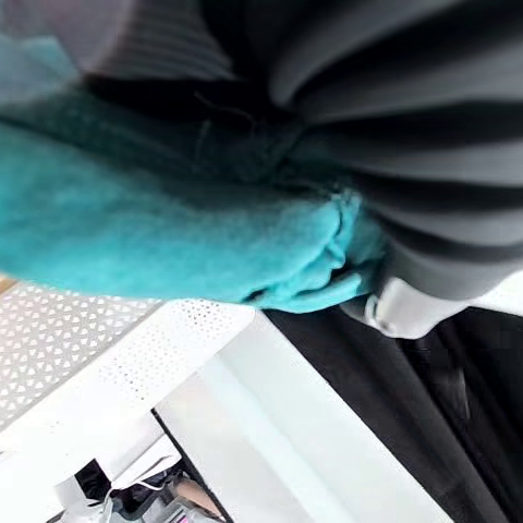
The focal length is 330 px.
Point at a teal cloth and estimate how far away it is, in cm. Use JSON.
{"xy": [63, 190], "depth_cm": 6.2}
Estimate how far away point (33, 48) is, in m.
0.066
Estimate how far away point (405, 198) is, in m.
0.070
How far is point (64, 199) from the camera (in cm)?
6.3
